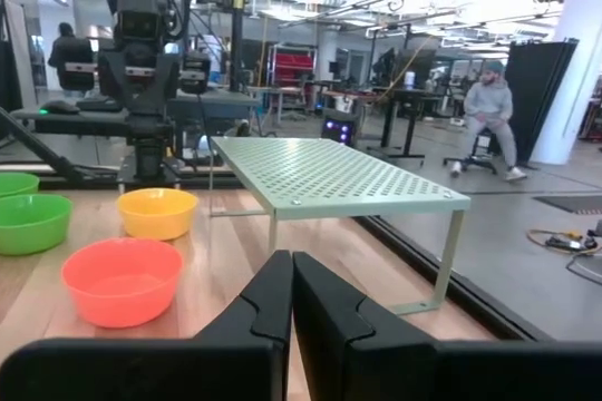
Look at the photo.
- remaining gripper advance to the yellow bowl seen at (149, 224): 0.365 m.
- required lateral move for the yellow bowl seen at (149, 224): Left.
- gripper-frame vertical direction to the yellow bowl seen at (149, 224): Down.
